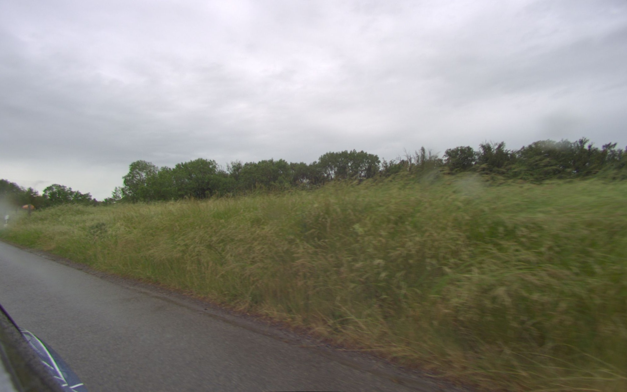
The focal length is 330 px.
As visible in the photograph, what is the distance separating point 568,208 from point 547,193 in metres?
1.03

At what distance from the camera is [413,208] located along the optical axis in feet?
15.6

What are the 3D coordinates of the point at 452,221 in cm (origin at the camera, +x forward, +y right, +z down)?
(430, 190, 34)

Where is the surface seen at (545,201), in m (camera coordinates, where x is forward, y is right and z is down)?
(3.85, 2.80, 0.07)

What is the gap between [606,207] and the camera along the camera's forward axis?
345 cm

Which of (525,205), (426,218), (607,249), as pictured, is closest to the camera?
(607,249)

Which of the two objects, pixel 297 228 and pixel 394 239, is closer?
pixel 394 239

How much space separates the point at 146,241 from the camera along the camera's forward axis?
23.1ft

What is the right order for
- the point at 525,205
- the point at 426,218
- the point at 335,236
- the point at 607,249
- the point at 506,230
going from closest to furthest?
1. the point at 607,249
2. the point at 506,230
3. the point at 525,205
4. the point at 426,218
5. the point at 335,236

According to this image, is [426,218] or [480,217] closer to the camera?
[480,217]

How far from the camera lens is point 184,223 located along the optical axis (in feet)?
26.9

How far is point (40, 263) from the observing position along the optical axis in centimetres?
865

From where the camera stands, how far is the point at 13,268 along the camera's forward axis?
26.4 ft

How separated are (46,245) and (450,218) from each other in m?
13.8

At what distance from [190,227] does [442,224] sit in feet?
18.4

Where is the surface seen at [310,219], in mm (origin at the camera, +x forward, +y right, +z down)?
(5504, 37, 398)

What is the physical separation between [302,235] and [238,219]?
231cm

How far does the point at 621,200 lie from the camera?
3.62 m

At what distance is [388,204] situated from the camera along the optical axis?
17.3ft

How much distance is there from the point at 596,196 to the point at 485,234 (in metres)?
1.38

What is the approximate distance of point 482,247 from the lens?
12.1 ft

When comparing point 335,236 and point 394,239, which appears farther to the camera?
point 335,236

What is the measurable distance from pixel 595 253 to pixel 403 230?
7.17 feet
